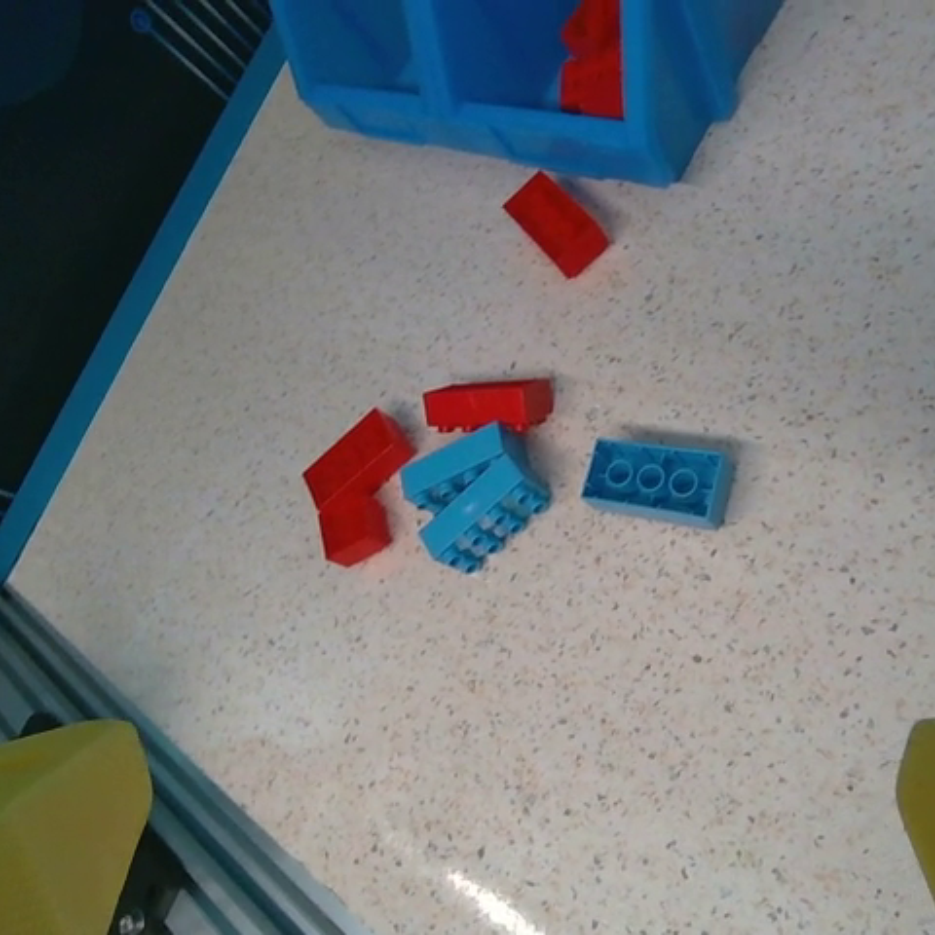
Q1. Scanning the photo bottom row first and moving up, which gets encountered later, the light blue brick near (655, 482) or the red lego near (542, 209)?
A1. the red lego

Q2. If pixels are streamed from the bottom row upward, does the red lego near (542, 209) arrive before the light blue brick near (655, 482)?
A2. no

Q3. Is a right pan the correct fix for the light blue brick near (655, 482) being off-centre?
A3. yes

